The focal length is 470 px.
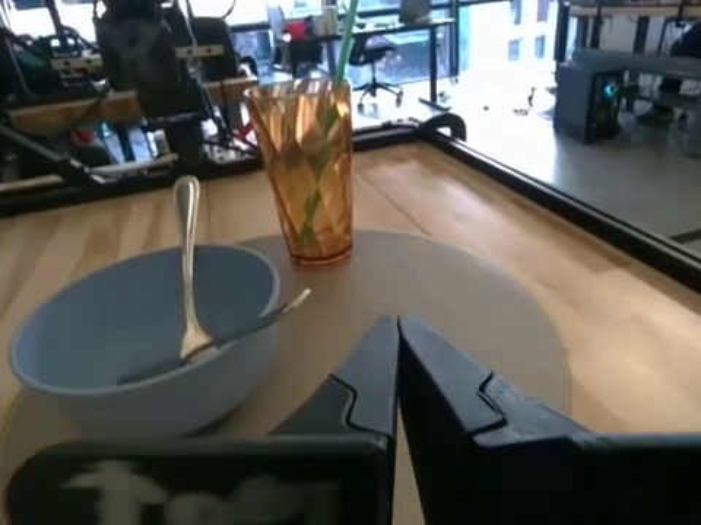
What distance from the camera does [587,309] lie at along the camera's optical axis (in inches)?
13.83

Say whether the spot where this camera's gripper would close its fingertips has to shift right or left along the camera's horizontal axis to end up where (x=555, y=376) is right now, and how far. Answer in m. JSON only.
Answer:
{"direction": "right", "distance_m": 0.116}

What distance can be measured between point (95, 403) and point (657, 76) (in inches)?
155.98

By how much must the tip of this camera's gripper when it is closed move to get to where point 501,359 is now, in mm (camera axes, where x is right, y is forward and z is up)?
(88, 204, -46)

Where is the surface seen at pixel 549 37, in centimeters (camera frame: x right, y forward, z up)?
(188.2, 440.7, 212.6)

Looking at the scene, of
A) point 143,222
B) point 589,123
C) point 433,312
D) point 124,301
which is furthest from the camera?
point 589,123

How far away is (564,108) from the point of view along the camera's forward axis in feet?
11.071

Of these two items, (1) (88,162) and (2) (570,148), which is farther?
(2) (570,148)

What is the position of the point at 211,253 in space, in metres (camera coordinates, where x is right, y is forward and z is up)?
(-0.100, 0.345, 0.007)

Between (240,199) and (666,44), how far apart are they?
364.3 centimetres

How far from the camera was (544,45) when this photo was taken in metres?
4.452

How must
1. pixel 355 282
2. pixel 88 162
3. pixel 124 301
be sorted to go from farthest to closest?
pixel 88 162 > pixel 355 282 > pixel 124 301

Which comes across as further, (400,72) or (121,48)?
(400,72)

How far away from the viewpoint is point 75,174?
2.159 feet

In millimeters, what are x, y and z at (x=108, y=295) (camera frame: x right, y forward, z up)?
(-164, 326, -22)

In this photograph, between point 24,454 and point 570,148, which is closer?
point 24,454

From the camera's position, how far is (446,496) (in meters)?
0.073

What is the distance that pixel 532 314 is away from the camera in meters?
0.352

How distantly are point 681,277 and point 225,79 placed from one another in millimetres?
503

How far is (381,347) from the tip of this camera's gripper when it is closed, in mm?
23

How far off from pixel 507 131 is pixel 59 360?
387.2cm

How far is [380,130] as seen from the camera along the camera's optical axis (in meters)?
0.808

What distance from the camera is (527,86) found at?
4.459m

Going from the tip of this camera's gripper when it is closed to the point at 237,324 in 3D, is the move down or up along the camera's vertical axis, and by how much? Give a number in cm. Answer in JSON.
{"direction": "down", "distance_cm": 2.5}

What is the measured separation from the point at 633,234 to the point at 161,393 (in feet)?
1.309

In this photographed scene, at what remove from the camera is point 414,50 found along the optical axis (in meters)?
4.653

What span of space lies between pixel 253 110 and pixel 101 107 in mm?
1418
